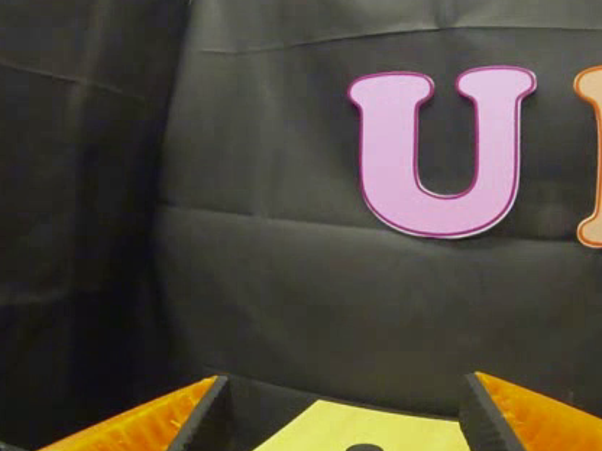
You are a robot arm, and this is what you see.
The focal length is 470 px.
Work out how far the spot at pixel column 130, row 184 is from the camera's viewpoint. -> 82.9 cm
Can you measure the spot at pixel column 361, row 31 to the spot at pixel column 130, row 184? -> 52.8 cm
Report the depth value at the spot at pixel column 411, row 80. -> 66.2 cm
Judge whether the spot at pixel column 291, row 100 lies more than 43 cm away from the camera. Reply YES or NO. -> YES
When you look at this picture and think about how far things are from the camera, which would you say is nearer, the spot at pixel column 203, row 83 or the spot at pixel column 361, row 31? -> the spot at pixel column 361, row 31
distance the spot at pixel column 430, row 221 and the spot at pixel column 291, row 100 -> 34.1 cm
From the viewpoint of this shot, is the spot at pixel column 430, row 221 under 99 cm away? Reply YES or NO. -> YES
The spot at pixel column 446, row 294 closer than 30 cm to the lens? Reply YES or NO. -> NO
